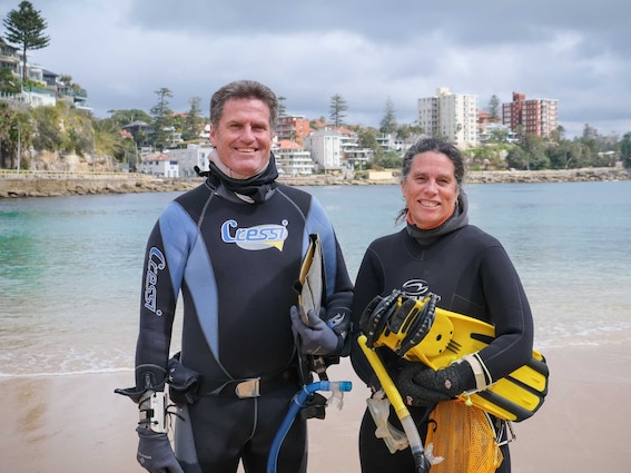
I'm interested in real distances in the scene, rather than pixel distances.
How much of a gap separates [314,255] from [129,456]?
2643 mm

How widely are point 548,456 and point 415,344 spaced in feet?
8.39

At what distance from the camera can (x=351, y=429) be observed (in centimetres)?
480

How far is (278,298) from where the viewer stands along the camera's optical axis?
8.59 feet

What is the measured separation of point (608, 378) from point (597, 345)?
1.72 meters

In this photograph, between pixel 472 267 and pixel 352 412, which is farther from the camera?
pixel 352 412

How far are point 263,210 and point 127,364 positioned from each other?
507 cm

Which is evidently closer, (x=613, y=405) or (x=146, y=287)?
(x=146, y=287)

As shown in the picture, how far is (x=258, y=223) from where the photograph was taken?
8.71 feet

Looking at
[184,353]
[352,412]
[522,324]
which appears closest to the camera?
[522,324]

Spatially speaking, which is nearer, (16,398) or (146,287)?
(146,287)

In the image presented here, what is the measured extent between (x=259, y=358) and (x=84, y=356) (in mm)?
5695

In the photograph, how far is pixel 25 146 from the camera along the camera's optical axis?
71278 mm

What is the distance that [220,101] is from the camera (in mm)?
2617

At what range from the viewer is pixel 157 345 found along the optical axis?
8.16ft

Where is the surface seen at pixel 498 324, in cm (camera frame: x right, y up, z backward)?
(64, -31, -230)

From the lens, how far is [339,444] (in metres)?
4.51

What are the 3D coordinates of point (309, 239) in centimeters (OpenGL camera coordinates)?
(-2, -1, -261)

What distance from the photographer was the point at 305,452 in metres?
2.67

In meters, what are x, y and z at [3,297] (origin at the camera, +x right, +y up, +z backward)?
(-5.75, -1.13, -12.54)

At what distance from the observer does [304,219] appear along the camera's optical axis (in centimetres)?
273

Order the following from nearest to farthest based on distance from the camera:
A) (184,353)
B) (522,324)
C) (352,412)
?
(522,324) → (184,353) → (352,412)

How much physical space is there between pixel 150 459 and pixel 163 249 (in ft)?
2.49
